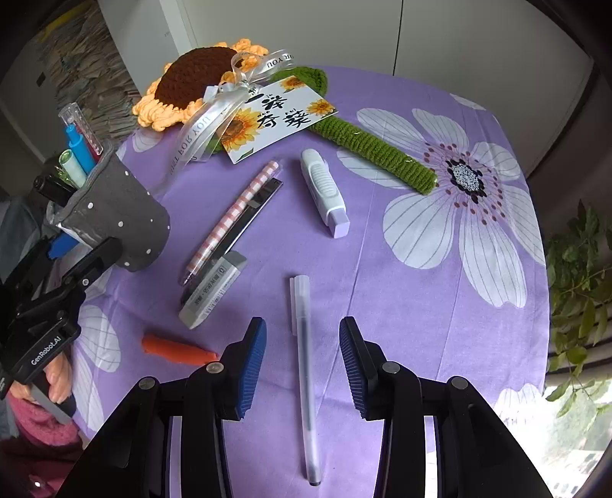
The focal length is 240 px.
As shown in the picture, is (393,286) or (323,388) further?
(393,286)

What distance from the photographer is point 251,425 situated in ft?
0.410

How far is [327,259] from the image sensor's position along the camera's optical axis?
0.542 ft

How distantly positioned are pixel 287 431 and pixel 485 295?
0.578 ft

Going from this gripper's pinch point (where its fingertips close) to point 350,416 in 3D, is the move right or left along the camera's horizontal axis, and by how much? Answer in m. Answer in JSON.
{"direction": "right", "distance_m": 0.028}

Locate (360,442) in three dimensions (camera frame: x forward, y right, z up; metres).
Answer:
(0.116, 0.037, -0.116)

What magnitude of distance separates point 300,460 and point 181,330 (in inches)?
4.86

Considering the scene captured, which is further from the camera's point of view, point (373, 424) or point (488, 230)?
point (488, 230)

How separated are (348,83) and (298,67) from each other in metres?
0.079

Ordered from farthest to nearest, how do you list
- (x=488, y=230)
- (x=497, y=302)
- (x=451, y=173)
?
(x=451, y=173) > (x=488, y=230) > (x=497, y=302)

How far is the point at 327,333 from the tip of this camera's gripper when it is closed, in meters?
0.023

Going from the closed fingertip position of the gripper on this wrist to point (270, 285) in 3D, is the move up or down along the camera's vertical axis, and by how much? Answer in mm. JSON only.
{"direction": "up", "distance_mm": 21}

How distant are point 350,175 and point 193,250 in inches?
5.76

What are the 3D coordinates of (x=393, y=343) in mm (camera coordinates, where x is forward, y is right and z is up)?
(140, 58, -53)

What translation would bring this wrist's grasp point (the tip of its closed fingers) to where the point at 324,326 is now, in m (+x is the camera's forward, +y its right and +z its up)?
(0.018, 0.012, -0.005)

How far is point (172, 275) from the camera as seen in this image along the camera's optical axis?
16.8 cm

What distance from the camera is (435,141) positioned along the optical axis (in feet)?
0.679

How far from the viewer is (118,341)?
0.149 meters

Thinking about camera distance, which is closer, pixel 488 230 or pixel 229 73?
pixel 488 230

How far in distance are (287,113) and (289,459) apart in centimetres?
28.1

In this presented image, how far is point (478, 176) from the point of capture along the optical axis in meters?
0.187

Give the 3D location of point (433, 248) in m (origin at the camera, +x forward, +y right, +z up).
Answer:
(0.163, 0.101, 0.011)

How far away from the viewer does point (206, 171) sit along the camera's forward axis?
0.207 meters

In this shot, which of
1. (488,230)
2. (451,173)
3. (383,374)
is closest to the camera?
(383,374)

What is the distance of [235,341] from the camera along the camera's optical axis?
147 mm

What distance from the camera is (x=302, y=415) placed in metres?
0.126

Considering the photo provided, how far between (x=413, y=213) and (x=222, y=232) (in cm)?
15.3
